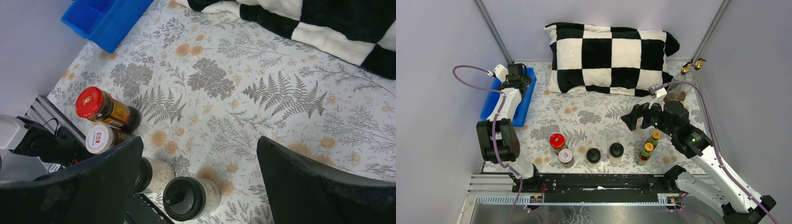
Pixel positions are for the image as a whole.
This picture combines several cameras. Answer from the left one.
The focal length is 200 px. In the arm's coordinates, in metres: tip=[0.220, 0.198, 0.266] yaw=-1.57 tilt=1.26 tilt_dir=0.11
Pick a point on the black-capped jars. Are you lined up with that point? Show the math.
Black-capped jars: at (154, 174)
Spot straight below the gripper: (248, 171)
Offset right in the image ~ -0.152 m
Offset up in the image ~ -0.007 m
Image right, in the arm's axes = (cos(yaw), sin(yaw)) = (cos(-1.57), sin(-1.57)) = (0.001, -1.000)
Image up, in the arm's axes = (-sin(yaw), cos(yaw)) = (1.000, 0.001)
Move = offset right * image right + offset up * image up = -0.152 * (0.001, -1.000) + (-0.007) * (1.000, 0.001) = (-0.007, 0.152) m
Goal = tip + move = (0.220, 0.198) + (-0.007, 0.152) = (0.213, 0.350) m
Distance to move = sqrt((-0.007)**2 + 0.152**2) = 0.152 m
Lined up (within 0.02 m)? 0.152 >= 0.02, so no
